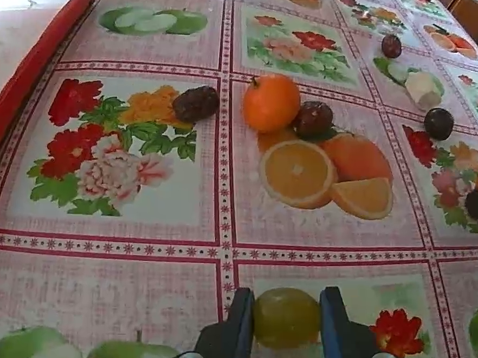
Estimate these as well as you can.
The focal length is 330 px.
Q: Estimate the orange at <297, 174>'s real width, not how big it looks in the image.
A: About 42 millimeters
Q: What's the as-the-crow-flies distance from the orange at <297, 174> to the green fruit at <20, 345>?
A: About 162 millimeters
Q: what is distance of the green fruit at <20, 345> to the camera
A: About 94 millimeters
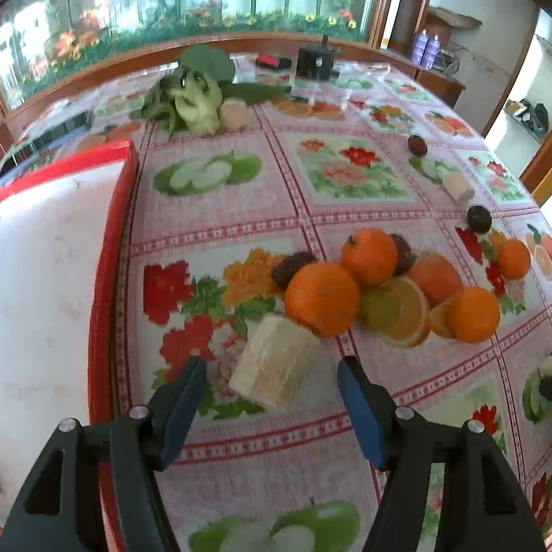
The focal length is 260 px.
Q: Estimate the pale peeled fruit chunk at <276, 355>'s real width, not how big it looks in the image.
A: About 28 millimeters
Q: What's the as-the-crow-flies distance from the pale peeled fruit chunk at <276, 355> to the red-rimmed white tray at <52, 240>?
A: About 191 millimeters
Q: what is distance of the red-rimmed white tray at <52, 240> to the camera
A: About 148 millimeters
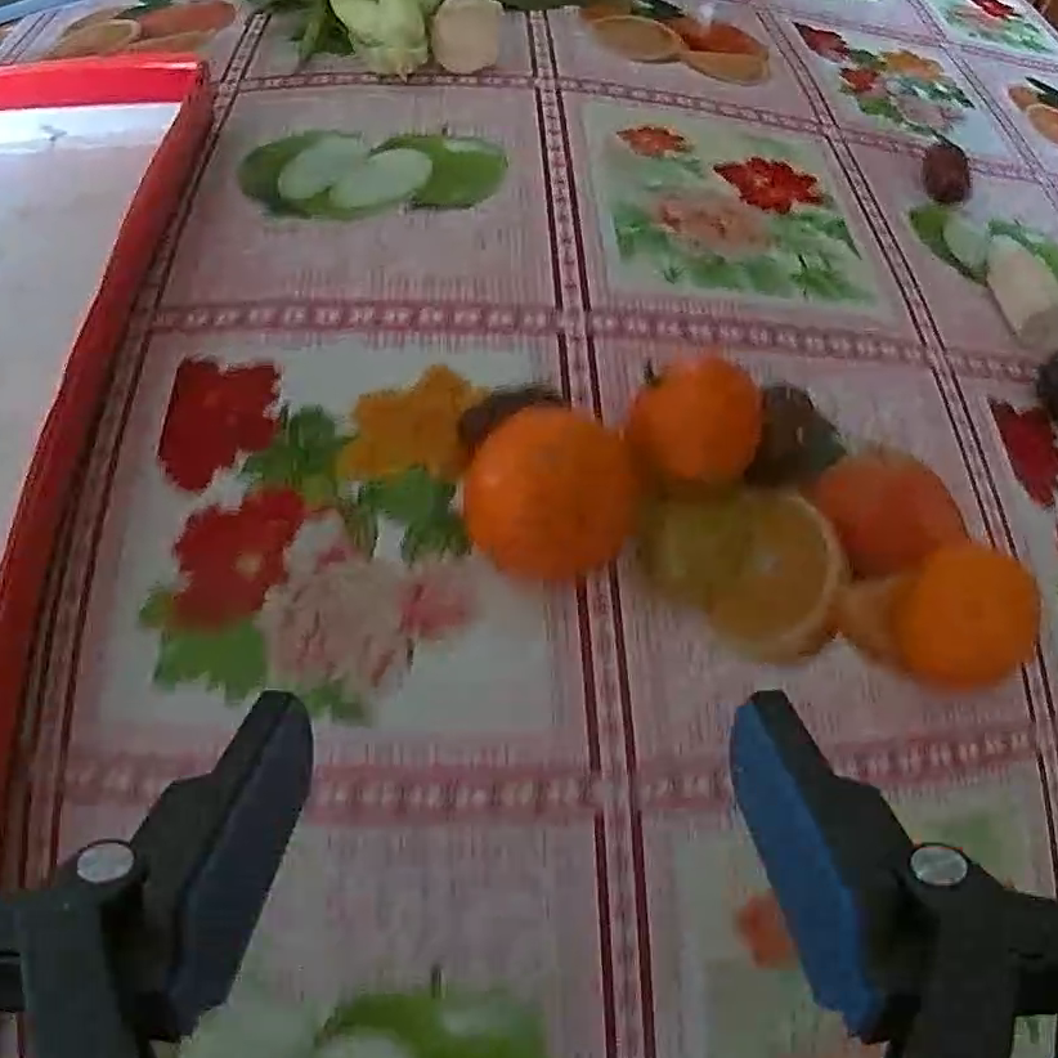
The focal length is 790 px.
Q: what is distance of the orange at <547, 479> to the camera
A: About 154 millimeters
